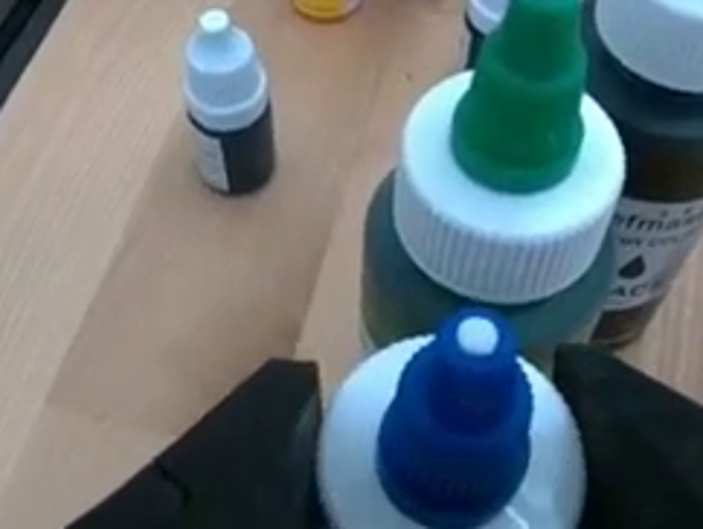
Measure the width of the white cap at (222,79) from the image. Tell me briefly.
Best guess: 1.6 centimeters.

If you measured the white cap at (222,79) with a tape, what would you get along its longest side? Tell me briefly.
Around 2.5 centimeters, longest side.

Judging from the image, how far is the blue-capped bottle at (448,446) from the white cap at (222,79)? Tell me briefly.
Looks like 12.9 centimeters.

